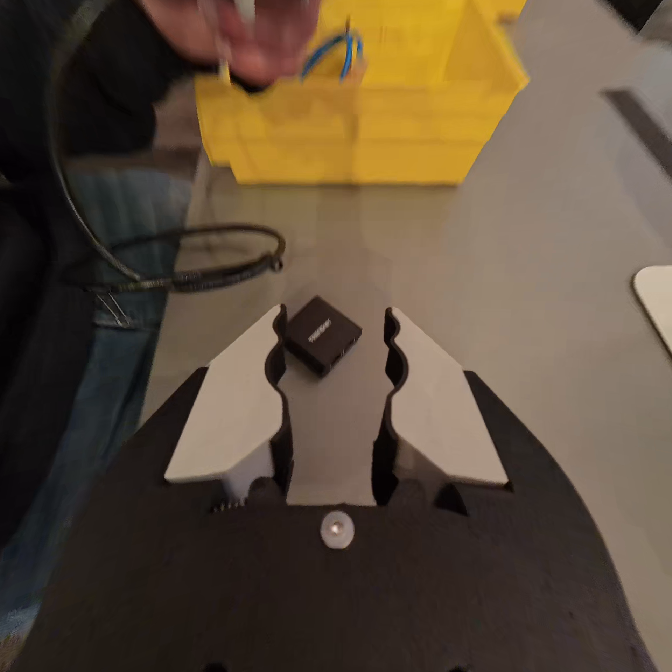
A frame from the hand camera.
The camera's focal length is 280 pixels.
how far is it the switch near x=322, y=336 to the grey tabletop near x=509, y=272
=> Measured point to point, the switch near x=322, y=336 and the grey tabletop near x=509, y=272 are 20.5cm apart.
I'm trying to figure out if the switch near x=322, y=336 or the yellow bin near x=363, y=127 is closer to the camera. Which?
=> Out of the switch near x=322, y=336 and the yellow bin near x=363, y=127, closest to the camera is the switch.
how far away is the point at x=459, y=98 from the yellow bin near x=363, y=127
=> The estimated distance from the point at x=459, y=98 to the yellow bin near x=363, y=127 is 8.5cm.
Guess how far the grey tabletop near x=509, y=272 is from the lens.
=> The distance between the lens and the grey tabletop near x=509, y=272 is 28.6cm.
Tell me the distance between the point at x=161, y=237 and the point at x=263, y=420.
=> Going straight from the point at x=161, y=237 to the point at x=263, y=420 covers 28.6cm.
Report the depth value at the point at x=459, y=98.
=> The estimated depth of the point at x=459, y=98 from the camera is 24.6cm.
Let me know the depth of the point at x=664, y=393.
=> Looking through the camera, the point at x=664, y=393 is about 23.6cm away.
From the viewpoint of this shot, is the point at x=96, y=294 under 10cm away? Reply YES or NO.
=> NO.
